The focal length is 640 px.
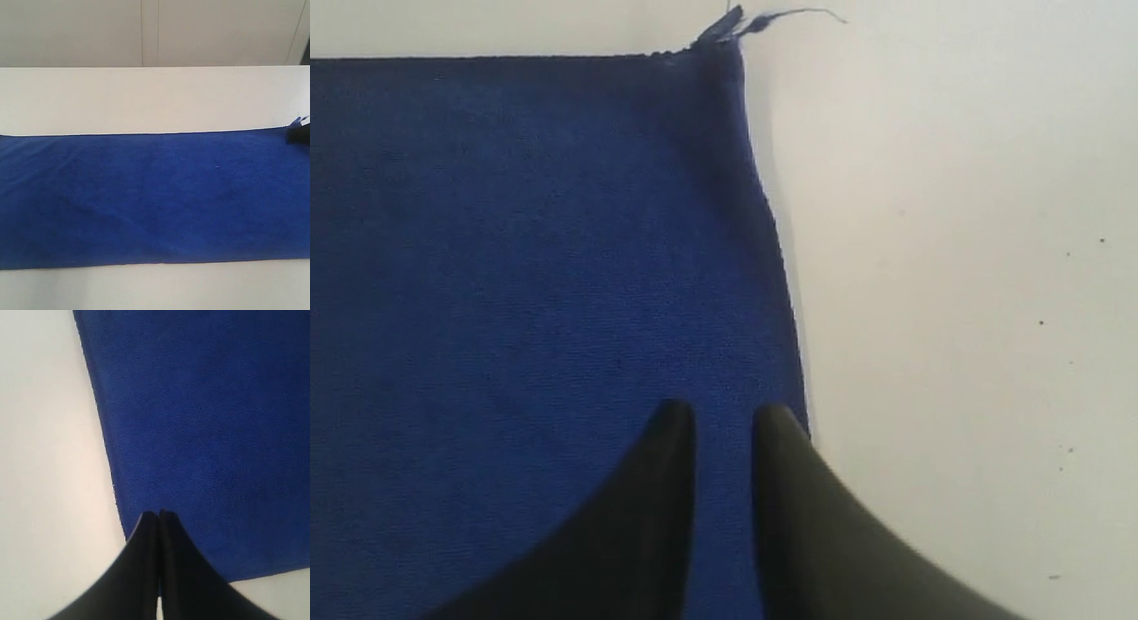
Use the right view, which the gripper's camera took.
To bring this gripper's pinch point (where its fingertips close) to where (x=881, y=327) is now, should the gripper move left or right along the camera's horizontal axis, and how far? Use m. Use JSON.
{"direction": "right", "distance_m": 0.061}

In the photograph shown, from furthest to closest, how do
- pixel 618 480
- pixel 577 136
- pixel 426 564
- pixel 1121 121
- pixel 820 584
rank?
1. pixel 1121 121
2. pixel 577 136
3. pixel 426 564
4. pixel 618 480
5. pixel 820 584

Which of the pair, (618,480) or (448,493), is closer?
(618,480)

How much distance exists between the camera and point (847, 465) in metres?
0.23

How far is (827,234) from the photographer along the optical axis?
0.25 meters

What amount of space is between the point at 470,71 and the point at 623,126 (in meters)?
0.06

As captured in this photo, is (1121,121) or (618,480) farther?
(1121,121)

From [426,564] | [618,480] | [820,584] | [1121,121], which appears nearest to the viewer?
[820,584]

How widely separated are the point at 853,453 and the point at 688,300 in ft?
0.27

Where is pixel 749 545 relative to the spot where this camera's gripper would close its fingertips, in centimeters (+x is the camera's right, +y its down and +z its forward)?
(1.0, 5.7, 9.5)

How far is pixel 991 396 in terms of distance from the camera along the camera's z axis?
24.3 centimetres

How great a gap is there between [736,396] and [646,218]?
74mm

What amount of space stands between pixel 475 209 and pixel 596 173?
4.5cm

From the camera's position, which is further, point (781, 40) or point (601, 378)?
point (781, 40)

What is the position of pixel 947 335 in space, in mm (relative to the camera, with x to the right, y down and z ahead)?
(87, 20, 247)

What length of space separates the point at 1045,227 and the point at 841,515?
22.8 centimetres

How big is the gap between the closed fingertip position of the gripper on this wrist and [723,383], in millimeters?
108

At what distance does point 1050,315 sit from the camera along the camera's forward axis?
25.6cm

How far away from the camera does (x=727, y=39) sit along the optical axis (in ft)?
0.86

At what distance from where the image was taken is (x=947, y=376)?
0.796 ft

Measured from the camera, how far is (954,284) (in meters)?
0.25

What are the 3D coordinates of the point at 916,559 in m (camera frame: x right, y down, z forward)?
(0.021, 0.031, 0.071)

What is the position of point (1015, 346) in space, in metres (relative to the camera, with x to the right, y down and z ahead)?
(0.114, 0.025, 0.250)

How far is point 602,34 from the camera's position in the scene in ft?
0.84

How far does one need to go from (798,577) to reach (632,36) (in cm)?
23.6

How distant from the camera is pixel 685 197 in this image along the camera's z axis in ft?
0.80

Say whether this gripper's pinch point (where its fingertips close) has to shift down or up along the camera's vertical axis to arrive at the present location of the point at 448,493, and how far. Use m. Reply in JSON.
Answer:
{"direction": "down", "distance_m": 0.036}
